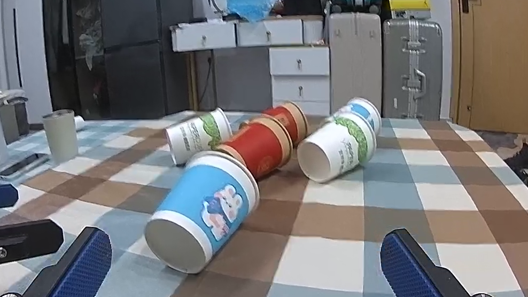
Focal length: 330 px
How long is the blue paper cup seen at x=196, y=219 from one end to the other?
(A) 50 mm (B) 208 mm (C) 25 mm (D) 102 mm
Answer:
D
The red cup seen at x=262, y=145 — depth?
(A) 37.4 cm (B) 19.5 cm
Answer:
A
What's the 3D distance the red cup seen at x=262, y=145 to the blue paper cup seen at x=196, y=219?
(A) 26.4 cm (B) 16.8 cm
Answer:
B
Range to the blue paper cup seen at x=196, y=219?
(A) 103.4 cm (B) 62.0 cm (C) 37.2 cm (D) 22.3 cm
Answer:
D
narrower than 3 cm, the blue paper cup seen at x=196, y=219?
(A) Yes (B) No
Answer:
B
